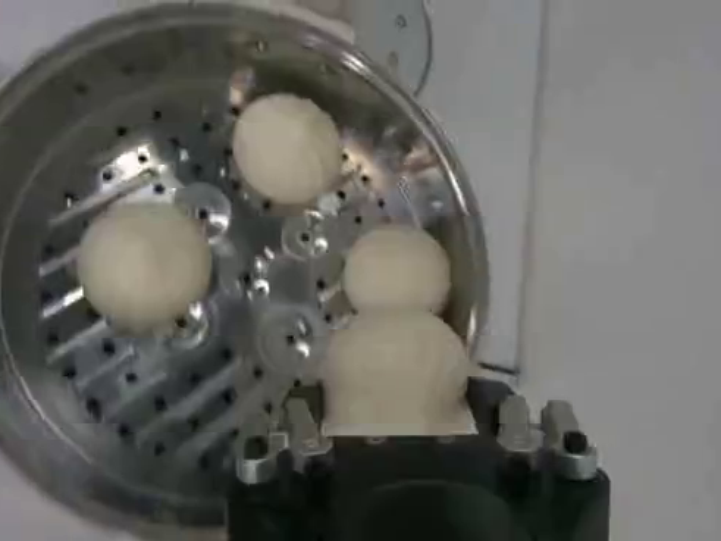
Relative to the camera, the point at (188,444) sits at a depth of 298 millimeters.
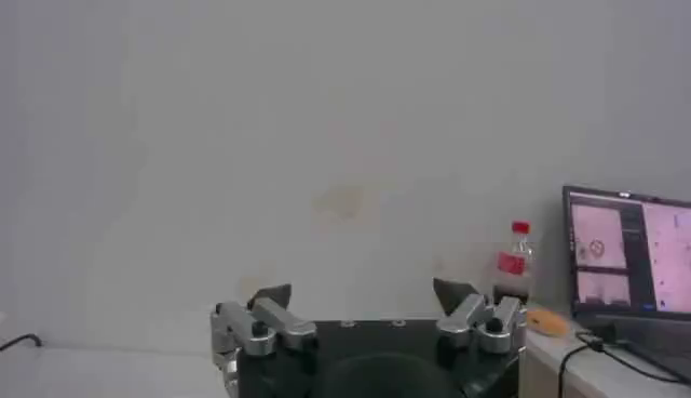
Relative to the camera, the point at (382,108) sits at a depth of 651 millimeters.
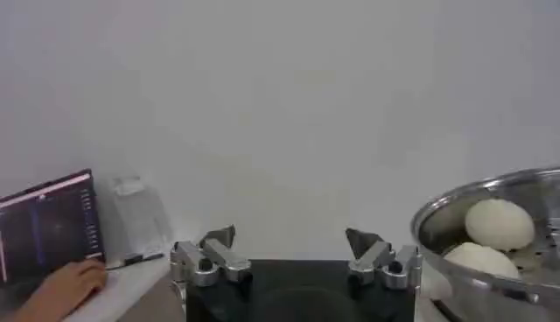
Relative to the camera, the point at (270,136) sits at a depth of 687 millimeters.
